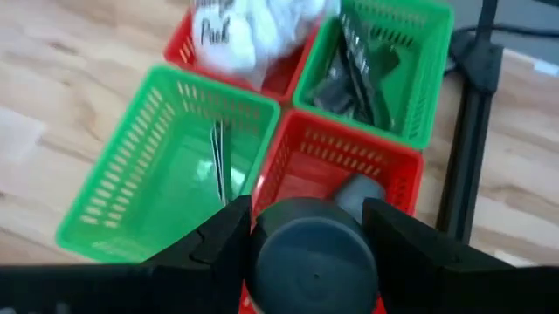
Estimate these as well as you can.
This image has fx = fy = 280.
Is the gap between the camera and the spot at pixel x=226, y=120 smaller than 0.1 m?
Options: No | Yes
No

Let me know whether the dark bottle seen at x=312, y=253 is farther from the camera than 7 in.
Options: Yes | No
No

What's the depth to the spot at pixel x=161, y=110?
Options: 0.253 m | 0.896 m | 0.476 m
0.253 m

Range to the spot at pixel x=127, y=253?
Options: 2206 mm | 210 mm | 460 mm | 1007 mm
210 mm

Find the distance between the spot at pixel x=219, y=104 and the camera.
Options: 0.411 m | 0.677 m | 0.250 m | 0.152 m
0.250 m

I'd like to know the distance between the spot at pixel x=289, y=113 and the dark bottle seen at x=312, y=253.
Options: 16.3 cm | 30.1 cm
16.3 cm

